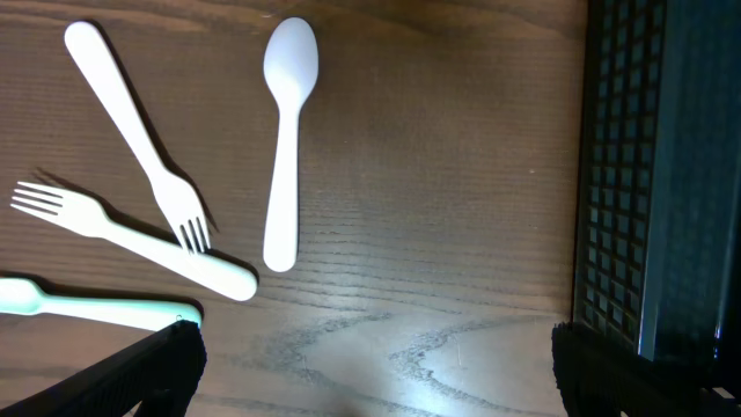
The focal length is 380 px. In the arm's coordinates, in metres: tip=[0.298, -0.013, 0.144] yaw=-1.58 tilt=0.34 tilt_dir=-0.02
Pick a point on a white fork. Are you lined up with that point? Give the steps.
White fork: at (176, 196)
Spot straight below the gripper: (370, 233)
Error right in the picture: about -0.126 m
Error up in the picture: about 0.024 m
Picture right, in the arm's axes = (cos(yaw), sin(yaw)) = (cos(-1.58), sin(-1.58)) = (-0.009, -1.000)
Picture up, in the arm's axes = (-sin(yaw), cos(yaw)) = (1.000, -0.009)
Move = error right * picture right + error up * picture up = -0.126 * (-0.009, -1.000) + 0.024 * (1.000, -0.009) = (0.025, 0.126) m
New position = tip + move = (0.298, -0.013) + (0.025, 0.126) = (0.323, 0.113) m
Length of the move = sqrt(0.025^2 + 0.126^2) = 0.128 m
Lined up (within 0.02 m)? 0.128 >= 0.02, so no
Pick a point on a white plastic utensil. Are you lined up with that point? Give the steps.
White plastic utensil: at (71, 210)
Spot straight below the gripper: (370, 233)
Error right in the picture: about -0.198 m
Error up in the picture: about 0.014 m
Picture right, in the arm's axes = (cos(yaw), sin(yaw)) = (cos(-1.58), sin(-1.58)) = (-0.009, -1.000)
Picture up, in the arm's axes = (-sin(yaw), cos(yaw)) = (1.000, -0.009)
Move = error right * picture right + error up * picture up = -0.198 * (-0.009, -1.000) + 0.014 * (1.000, -0.009) = (0.016, 0.198) m
New position = tip + move = (0.298, -0.013) + (0.016, 0.198) = (0.314, 0.185) m
Length of the move = sqrt(0.016^2 + 0.198^2) = 0.199 m
Lined up (within 0.02 m)? 0.199 >= 0.02, so no
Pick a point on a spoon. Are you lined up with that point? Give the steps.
Spoon: at (292, 53)
Spot straight below the gripper: (370, 233)
Error right in the picture: about -0.050 m
Error up in the picture: about 0.113 m
Picture right, in the arm's axes = (cos(yaw), sin(yaw)) = (cos(-1.58), sin(-1.58)) = (-0.009, -1.000)
Picture up, in the arm's axes = (-sin(yaw), cos(yaw)) = (1.000, -0.009)
Move = error right * picture right + error up * picture up = -0.050 * (-0.009, -1.000) + 0.113 * (1.000, -0.009) = (0.113, 0.049) m
New position = tip + move = (0.298, -0.013) + (0.113, 0.049) = (0.411, 0.036) m
Length of the move = sqrt(0.113^2 + 0.049^2) = 0.123 m
Lined up (within 0.02 m)? 0.123 >= 0.02, so no
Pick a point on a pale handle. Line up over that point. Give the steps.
Pale handle: at (88, 50)
Spot straight below the gripper: (370, 233)
Error right in the picture: about -0.176 m
Error up in the picture: about 0.113 m
Picture right, in the arm's axes = (cos(yaw), sin(yaw)) = (cos(-1.58), sin(-1.58)) = (-0.009, -1.000)
Picture up, in the arm's axes = (-sin(yaw), cos(yaw)) = (1.000, -0.009)
Move = error right * picture right + error up * picture up = -0.176 * (-0.009, -1.000) + 0.113 * (1.000, -0.009) = (0.115, 0.175) m
New position = tip + move = (0.298, -0.013) + (0.115, 0.175) = (0.413, 0.162) m
Length of the move = sqrt(0.115^2 + 0.175^2) = 0.209 m
Lined up already (within 0.02 m)? 0.209 >= 0.02, so no
